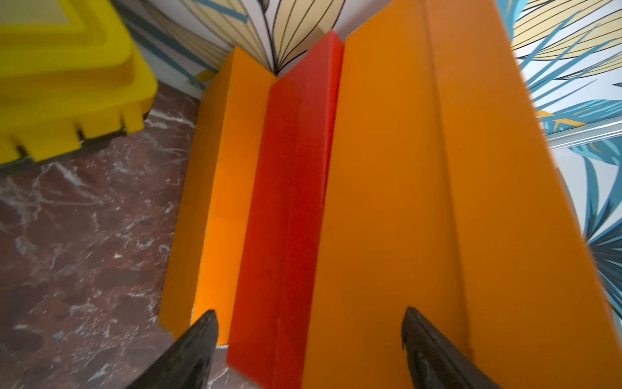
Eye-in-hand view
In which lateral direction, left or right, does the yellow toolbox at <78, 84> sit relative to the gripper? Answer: Left, as far as I can tell.
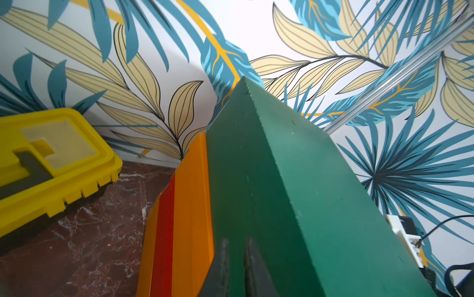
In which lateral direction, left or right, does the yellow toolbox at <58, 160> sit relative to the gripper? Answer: Left, as far as I can tell.
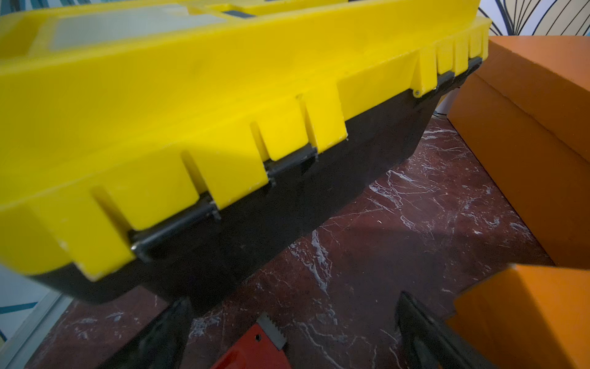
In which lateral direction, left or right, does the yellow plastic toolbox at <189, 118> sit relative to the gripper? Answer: Left, as far as I can tell.
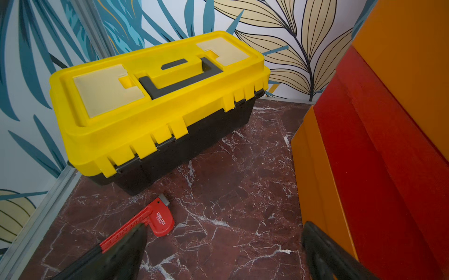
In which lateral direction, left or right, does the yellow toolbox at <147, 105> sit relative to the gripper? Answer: Left, as far as I can tell.
